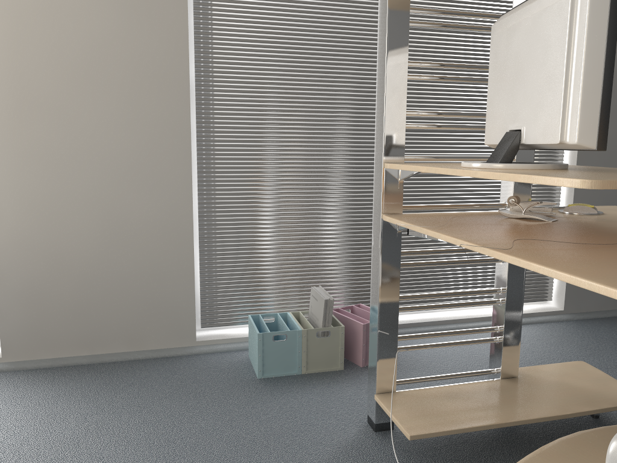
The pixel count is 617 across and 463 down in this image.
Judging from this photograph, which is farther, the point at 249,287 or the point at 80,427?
the point at 249,287

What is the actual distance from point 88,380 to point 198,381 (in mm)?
443

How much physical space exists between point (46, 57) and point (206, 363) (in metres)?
1.41

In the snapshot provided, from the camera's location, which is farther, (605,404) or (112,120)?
(112,120)

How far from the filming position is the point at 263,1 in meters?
2.36

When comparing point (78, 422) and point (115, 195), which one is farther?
point (115, 195)

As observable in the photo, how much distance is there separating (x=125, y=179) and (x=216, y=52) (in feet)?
2.23

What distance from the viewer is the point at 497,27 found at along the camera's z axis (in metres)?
1.45

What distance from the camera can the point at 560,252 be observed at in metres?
1.07

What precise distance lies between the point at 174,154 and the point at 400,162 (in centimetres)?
108

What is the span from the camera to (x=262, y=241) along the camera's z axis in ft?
8.28

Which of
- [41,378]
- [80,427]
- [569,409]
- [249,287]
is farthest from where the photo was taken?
[249,287]

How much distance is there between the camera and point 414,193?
2.70 metres

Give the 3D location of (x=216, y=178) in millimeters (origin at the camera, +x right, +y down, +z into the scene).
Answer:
(-419, -242, 2423)

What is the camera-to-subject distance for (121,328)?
7.71ft

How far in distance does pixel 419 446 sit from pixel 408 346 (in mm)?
311

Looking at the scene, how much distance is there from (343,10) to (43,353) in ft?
6.61

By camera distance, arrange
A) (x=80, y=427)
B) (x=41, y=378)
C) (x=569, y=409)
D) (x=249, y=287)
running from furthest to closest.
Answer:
(x=249, y=287) → (x=41, y=378) → (x=80, y=427) → (x=569, y=409)

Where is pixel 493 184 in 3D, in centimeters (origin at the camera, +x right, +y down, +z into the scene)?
(97, -25, 280)

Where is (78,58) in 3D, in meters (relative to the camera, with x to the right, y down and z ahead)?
(-0.92, -0.69, 2.14)

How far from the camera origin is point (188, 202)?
2.34 m

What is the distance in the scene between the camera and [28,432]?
176cm

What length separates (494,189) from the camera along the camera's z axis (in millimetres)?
2813
